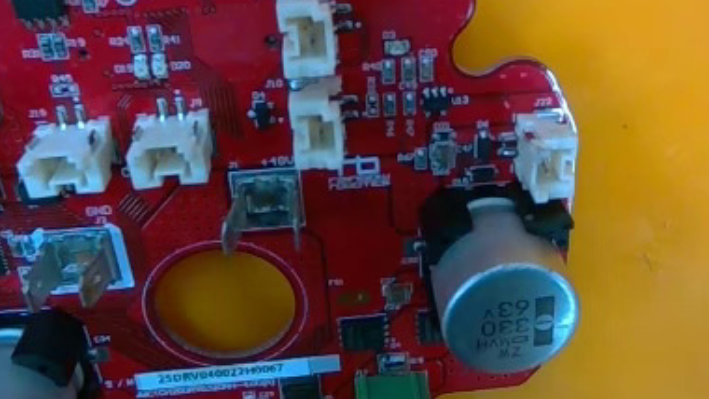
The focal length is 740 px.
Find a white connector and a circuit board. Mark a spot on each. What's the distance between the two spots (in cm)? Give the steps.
White connector: at (81, 157), depth ≈ 8.0 cm
Circuit board: at (312, 86), depth ≈ 8.0 cm
Gap in the image plane ≈ 2.6 cm
Depth gap = 8.0 - 8.0 = 0.0 cm
Distance = √(gap in the image plane² + depth gap²) = √(2.6² + 0.0²) = 2.6 cm
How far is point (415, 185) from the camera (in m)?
0.089
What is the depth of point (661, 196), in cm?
9.8
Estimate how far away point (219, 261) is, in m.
0.093
